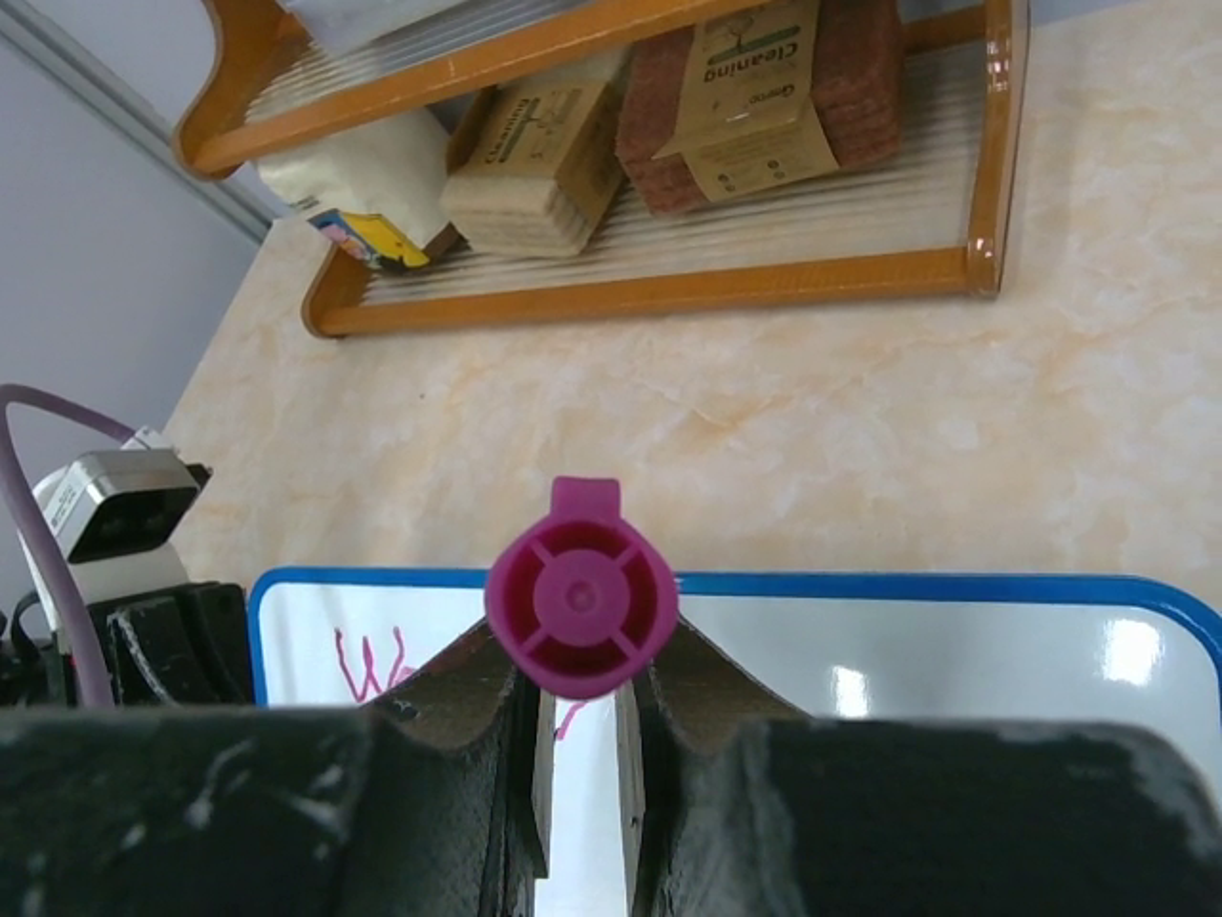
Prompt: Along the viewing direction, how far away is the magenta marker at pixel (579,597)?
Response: In camera coordinates, the magenta marker at pixel (579,597) has a depth of 7.5 cm.

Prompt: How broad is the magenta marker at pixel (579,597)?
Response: Side to side, the width of the magenta marker at pixel (579,597) is about 1.8 cm.

